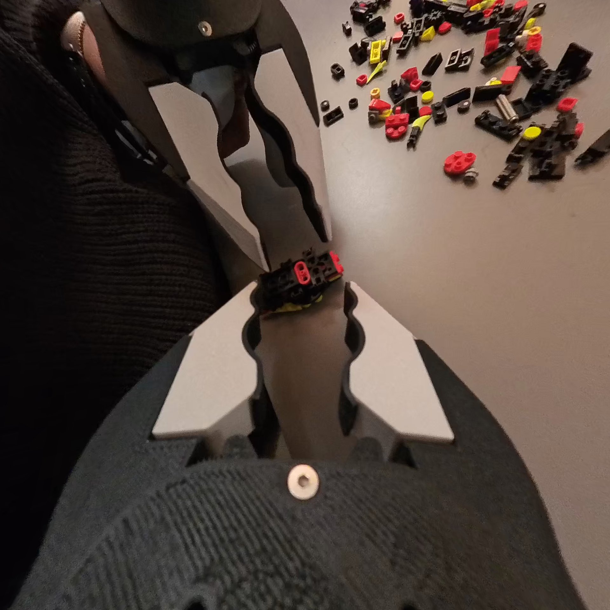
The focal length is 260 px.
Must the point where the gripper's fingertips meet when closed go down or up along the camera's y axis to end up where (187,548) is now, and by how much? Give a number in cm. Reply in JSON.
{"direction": "down", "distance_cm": 5.4}

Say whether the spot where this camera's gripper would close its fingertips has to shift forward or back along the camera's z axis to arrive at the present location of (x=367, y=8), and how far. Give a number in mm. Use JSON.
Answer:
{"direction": "forward", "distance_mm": 85}

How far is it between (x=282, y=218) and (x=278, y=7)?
111 mm

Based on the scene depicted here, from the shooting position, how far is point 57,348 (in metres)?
0.125

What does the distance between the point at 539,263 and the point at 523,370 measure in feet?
0.195

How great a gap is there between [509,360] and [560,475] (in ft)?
0.164

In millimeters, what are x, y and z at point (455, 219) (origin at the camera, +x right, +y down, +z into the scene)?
(95, -54, 161)

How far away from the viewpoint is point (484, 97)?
0.178 m

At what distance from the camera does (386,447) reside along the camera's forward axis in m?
0.066

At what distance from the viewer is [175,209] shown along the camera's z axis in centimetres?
16.9

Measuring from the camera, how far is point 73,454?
0.122 meters

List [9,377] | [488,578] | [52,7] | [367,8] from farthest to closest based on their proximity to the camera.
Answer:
[367,8], [52,7], [9,377], [488,578]

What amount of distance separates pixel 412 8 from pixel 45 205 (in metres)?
0.320

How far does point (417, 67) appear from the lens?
20.8 centimetres

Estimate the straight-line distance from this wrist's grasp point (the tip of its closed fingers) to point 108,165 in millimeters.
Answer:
148

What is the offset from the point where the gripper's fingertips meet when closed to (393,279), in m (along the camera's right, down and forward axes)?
(0.056, -0.002, 0.009)

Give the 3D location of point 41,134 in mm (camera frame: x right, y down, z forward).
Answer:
(-147, -95, 143)

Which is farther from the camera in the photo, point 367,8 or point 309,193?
point 367,8

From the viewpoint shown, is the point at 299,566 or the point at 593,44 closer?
the point at 299,566

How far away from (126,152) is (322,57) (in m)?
0.208

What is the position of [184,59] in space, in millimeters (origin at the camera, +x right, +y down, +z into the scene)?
(-57, -116, 121)

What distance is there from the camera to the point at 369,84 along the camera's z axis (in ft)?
0.718

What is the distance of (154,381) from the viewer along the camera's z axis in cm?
7.5

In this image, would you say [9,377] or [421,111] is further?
[421,111]

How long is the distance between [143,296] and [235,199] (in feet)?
0.252

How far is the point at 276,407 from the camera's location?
6.28 inches

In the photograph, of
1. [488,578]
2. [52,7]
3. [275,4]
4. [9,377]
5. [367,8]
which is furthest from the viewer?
[367,8]
